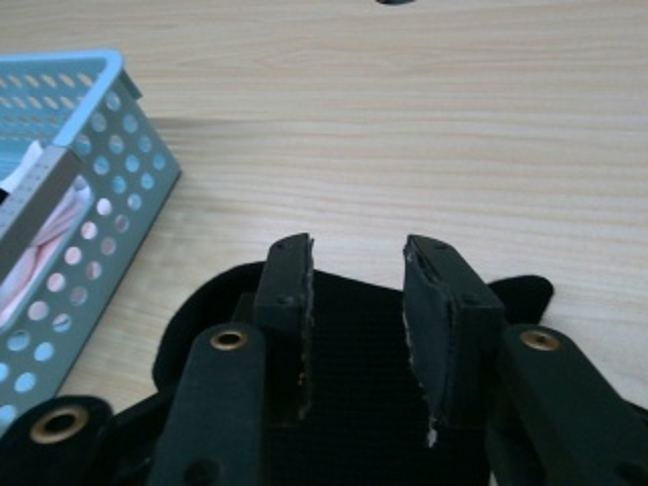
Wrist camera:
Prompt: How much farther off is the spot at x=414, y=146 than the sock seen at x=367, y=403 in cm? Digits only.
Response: 7.3

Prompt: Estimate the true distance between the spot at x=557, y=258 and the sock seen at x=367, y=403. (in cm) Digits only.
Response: 10.5

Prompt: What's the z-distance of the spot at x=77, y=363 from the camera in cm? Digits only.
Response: 22.8

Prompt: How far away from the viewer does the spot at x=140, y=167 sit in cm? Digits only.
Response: 24.8

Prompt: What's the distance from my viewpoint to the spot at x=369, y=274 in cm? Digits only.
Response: 21.4

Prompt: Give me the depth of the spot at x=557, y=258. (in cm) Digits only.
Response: 19.4

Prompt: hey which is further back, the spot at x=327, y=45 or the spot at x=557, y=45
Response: spot at x=327, y=45

